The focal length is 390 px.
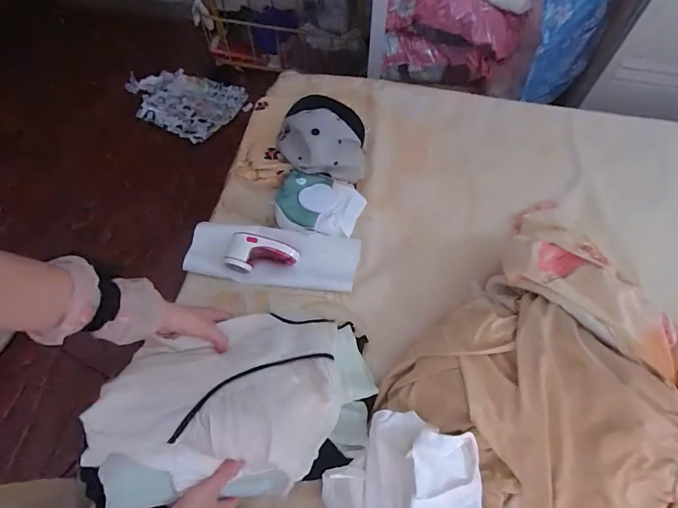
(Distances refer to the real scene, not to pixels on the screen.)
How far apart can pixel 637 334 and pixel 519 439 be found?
20.9cm

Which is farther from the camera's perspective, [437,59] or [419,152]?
[437,59]

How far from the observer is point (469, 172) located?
0.898 meters

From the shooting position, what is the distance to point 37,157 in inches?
59.28

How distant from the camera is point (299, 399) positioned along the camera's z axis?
0.549 metres

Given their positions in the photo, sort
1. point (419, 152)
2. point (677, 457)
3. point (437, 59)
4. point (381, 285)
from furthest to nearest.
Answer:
point (437, 59) > point (419, 152) > point (381, 285) > point (677, 457)

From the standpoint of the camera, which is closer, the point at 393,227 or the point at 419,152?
the point at 393,227

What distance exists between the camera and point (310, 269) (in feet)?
2.491

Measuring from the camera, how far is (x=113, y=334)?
517 millimetres

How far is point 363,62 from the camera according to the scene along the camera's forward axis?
168.6 cm

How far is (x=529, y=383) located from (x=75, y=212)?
1574mm

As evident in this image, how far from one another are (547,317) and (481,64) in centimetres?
126.9

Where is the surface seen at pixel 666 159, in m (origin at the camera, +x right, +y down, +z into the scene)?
(0.823, -0.237, 0.938)

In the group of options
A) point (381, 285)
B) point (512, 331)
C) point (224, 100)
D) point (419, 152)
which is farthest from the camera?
point (224, 100)

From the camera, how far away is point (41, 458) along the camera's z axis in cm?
111.5

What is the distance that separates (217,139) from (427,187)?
40.87 inches

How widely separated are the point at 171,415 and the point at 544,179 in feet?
2.872

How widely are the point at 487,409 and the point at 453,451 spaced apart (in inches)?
3.42

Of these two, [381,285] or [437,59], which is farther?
[437,59]

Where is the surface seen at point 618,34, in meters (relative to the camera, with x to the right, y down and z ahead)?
(0.900, -0.708, 1.213)

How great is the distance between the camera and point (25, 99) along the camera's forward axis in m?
1.545

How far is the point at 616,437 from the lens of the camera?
0.455 m

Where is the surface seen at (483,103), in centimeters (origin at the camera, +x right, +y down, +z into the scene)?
(37.8, -39.5, 100.1)
